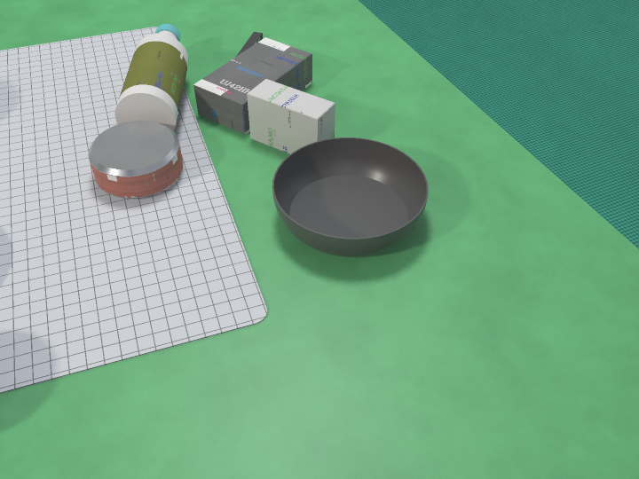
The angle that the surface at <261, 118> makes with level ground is 90 deg.
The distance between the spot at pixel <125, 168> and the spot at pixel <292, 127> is 16 centimetres.
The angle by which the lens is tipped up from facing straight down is 45 deg.
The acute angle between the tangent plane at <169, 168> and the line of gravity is 0 deg.
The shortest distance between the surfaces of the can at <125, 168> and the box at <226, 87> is 7 centimetres.
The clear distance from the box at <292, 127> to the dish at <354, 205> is 1 centimetre.
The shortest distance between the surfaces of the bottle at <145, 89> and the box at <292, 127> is 7 centimetres.
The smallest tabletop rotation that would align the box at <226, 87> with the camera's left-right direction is 56 deg.
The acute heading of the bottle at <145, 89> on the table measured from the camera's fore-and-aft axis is 2 deg.
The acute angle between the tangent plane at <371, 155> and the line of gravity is 15 deg.
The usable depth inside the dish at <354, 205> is 3 centimetres.
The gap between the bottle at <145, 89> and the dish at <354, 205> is 13 centimetres.
